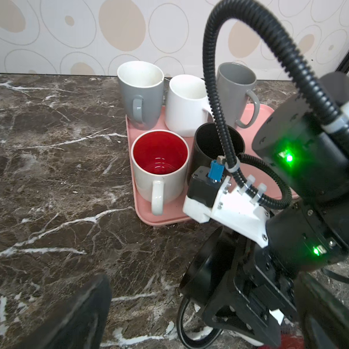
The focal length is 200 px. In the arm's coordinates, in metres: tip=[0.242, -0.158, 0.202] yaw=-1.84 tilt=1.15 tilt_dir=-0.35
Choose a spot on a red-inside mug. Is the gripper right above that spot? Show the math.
Red-inside mug: at (160, 166)
Going straight down, the gripper lands at: (170, 320)
Offset right in the picture: about -0.037 m
Offset up in the picture: about 0.206 m
Picture right, in the arm's axes = (cos(yaw), sin(yaw)) = (cos(-1.84), sin(-1.84)) = (-0.266, -0.964)
Picture up, in the arm's axes = (-sin(yaw), cos(yaw)) = (0.964, -0.266)
Move = offset right * picture right + offset up * picture up = -0.037 * (-0.266, -0.964) + 0.206 * (0.964, -0.266) = (0.208, -0.019) m
Goal = tip + move = (0.242, -0.158) + (0.208, -0.019) = (0.450, -0.177) m
Length of the move = sqrt(0.208^2 + (-0.019)^2) = 0.209 m
Lined up (within 0.02 m)? 0.209 >= 0.02, so no
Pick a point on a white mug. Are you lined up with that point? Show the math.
White mug: at (186, 105)
Going straight down, the gripper lands at: (170, 320)
Offset right in the picture: about -0.002 m
Offset up in the picture: about 0.301 m
Picture right, in the arm's axes = (cos(yaw), sin(yaw)) = (cos(-1.84), sin(-1.84)) = (-0.266, -0.964)
Picture up, in the arm's axes = (-sin(yaw), cos(yaw)) = (0.964, -0.266)
Move = offset right * picture right + offset up * picture up = -0.002 * (-0.266, -0.964) + 0.301 * (0.964, -0.266) = (0.291, -0.078) m
Goal = tip + move = (0.242, -0.158) + (0.291, -0.078) = (0.533, -0.236) m
Length of the move = sqrt(0.291^2 + (-0.078)^2) = 0.301 m
Lined up (within 0.02 m)? 0.301 >= 0.02, so no
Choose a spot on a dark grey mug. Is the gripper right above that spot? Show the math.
Dark grey mug: at (236, 87)
Going straight down, the gripper lands at: (170, 320)
Offset right in the picture: about 0.087 m
Offset up in the picture: about 0.333 m
Picture right, in the arm's axes = (cos(yaw), sin(yaw)) = (cos(-1.84), sin(-1.84)) = (-0.266, -0.964)
Picture up, in the arm's axes = (-sin(yaw), cos(yaw)) = (0.964, -0.266)
Move = offset right * picture right + offset up * picture up = 0.087 * (-0.266, -0.964) + 0.333 * (0.964, -0.266) = (0.298, -0.172) m
Goal = tip + move = (0.242, -0.158) + (0.298, -0.172) = (0.540, -0.330) m
Length of the move = sqrt(0.298^2 + (-0.172)^2) = 0.344 m
Lined up (within 0.02 m)? 0.344 >= 0.02, so no
